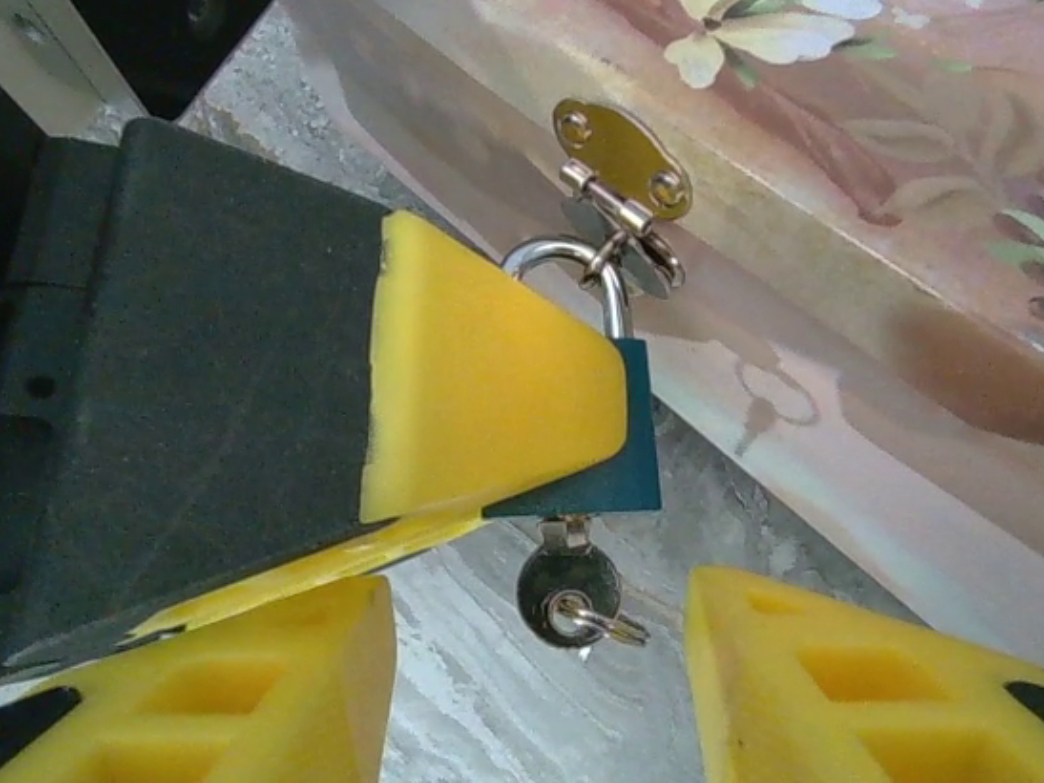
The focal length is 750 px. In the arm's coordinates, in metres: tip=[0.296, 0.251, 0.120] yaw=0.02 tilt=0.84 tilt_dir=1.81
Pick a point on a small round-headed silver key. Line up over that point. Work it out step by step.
Small round-headed silver key: at (563, 589)
Spot straight below the gripper: (557, 608)
Gap right in the picture ≈ 0.001 m
Gap up in the picture ≈ 0.002 m
Picture right, in the arm's axes = (cos(yaw), sin(yaw)) = (cos(0.02), sin(0.02)) = (1.000, 0.020)
Picture up, in the arm's axes = (-sin(yaw), cos(yaw)) = (-0.020, 1.000)
Move = gap right * picture right + gap up * picture up = 0.001 * (1.000, 0.020) + 0.002 * (-0.020, 1.000) = (0.001, 0.002) m
New position = tip + move = (0.296, 0.251) + (0.001, 0.002) = (0.297, 0.253) m
Distance to move = sqrt(0.001^2 + 0.002^2) = 0.002 m
Already lined up (within 0.02 m)? 0.002 < 0.02, so yes
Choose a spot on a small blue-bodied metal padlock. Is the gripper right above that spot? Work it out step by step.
Small blue-bodied metal padlock: at (632, 438)
Spot straight below the gripper: (557, 608)
Gap right in the picture ≈ 0.012 m
Gap up in the picture ≈ 0.022 m
Picture right, in the arm's axes = (cos(yaw), sin(yaw)) = (cos(0.02), sin(0.02)) = (1.000, 0.020)
Picture up, in the arm's axes = (-sin(yaw), cos(yaw)) = (-0.020, 1.000)
Move = gap right * picture right + gap up * picture up = 0.012 * (1.000, 0.020) + 0.022 * (-0.020, 1.000) = (0.012, 0.022) m
New position = tip + move = (0.296, 0.251) + (0.012, 0.022) = (0.308, 0.273) m
Distance to move = sqrt(0.012^2 + 0.022^2) = 0.025 m
Lined up (within 0.02 m)? 0.025 >= 0.02, so no
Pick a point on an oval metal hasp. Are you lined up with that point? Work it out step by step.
Oval metal hasp: at (619, 163)
Spot straight below the gripper: (557, 608)
Gap right in the picture ≈ 0.015 m
Gap up in the picture ≈ 0.059 m
Picture right, in the arm's axes = (cos(yaw), sin(yaw)) = (cos(0.02), sin(0.02)) = (1.000, 0.020)
Picture up, in the arm's axes = (-sin(yaw), cos(yaw)) = (-0.020, 1.000)
Move = gap right * picture right + gap up * picture up = 0.015 * (1.000, 0.020) + 0.059 * (-0.020, 1.000) = (0.014, 0.059) m
New position = tip + move = (0.296, 0.251) + (0.014, 0.059) = (0.310, 0.310) m
Distance to move = sqrt(0.014^2 + 0.059^2) = 0.061 m
Lined up (within 0.02 m)? 0.061 >= 0.02, so no
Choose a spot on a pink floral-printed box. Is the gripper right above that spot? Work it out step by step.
Pink floral-printed box: at (911, 134)
Spot straight below the gripper: (557, 608)
Gap right in the picture ≈ 0.051 m
Gap up in the picture ≈ 0.052 m
Picture right, in the arm's axes = (cos(yaw), sin(yaw)) = (cos(0.02), sin(0.02)) = (1.000, 0.020)
Picture up, in the arm's axes = (-sin(yaw), cos(yaw)) = (-0.020, 1.000)
Move = gap right * picture right + gap up * picture up = 0.051 * (1.000, 0.020) + 0.052 * (-0.020, 1.000) = (0.050, 0.053) m
New position = tip + move = (0.296, 0.251) + (0.050, 0.053) = (0.346, 0.304) m
Distance to move = sqrt(0.050^2 + 0.053^2) = 0.073 m
Lined up (within 0.02 m)? 0.073 >= 0.02, so no
